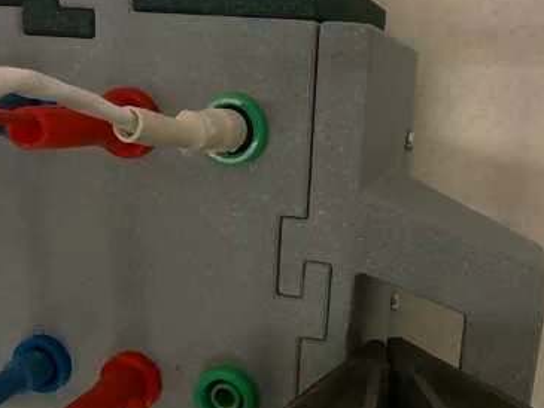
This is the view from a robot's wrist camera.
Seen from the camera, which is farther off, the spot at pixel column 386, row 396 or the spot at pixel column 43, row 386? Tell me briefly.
That would be the spot at pixel column 43, row 386.

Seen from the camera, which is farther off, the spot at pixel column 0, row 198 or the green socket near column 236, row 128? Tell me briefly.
That would be the spot at pixel column 0, row 198.

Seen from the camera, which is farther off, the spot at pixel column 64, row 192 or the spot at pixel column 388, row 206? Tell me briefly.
That would be the spot at pixel column 64, row 192.

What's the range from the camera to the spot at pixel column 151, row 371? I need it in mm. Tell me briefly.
Estimated at 139mm.

